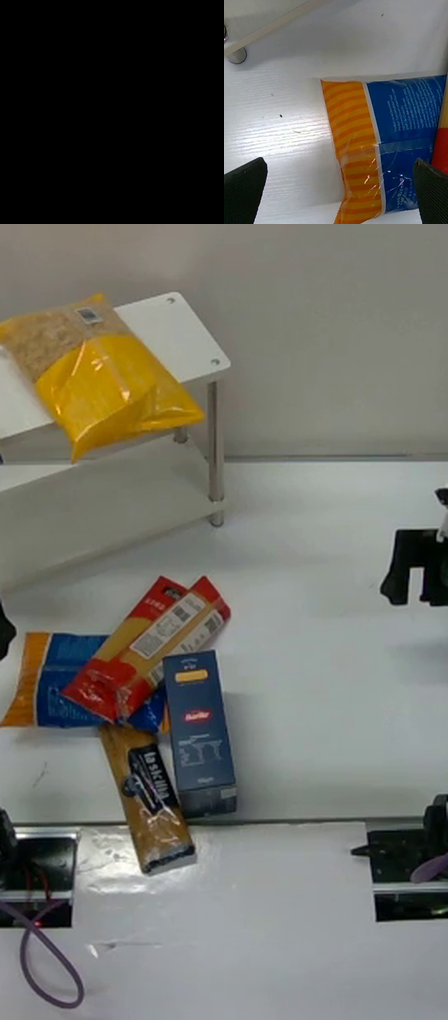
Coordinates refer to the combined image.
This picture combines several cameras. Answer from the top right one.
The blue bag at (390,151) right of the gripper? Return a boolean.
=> true
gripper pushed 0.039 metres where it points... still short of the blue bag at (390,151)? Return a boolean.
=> true
